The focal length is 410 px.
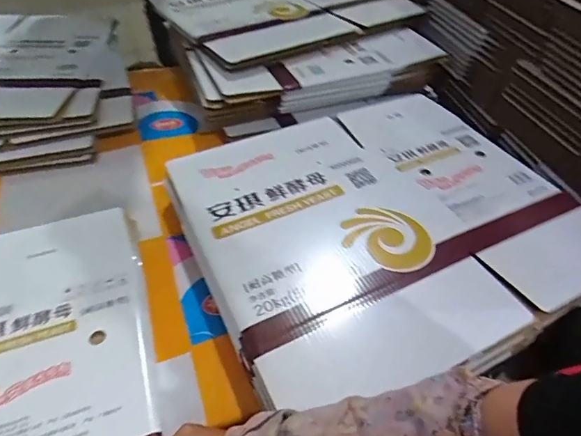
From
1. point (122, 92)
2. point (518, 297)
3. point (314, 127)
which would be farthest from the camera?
point (122, 92)

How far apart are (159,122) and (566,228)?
87.4cm

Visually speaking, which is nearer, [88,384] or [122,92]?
[88,384]

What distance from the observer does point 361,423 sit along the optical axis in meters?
0.350

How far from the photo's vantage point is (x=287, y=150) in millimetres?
780

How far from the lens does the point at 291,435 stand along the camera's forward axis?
367 millimetres

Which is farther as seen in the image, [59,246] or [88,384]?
[59,246]

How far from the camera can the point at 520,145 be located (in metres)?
0.843

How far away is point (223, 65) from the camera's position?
0.890 metres

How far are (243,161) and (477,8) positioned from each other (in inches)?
27.39

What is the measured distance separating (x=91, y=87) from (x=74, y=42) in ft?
0.770

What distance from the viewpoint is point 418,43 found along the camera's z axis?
1.057 metres

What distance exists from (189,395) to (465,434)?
1.146ft

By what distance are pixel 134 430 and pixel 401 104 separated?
77.0 cm

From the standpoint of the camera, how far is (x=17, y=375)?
0.497m

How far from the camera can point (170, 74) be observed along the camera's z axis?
1.151 m

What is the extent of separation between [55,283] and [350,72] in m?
0.704

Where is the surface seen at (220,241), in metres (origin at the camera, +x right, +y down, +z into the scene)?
(-0.105, 0.035, 0.624)

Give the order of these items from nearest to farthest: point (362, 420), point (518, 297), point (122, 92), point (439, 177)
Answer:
point (362, 420), point (518, 297), point (439, 177), point (122, 92)

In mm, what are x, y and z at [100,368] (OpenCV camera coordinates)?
(-229, 181, 500)

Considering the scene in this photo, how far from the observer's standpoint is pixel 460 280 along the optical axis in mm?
560

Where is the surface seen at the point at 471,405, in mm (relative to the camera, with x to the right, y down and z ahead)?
(143, 148, 317)

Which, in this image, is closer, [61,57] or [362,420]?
[362,420]
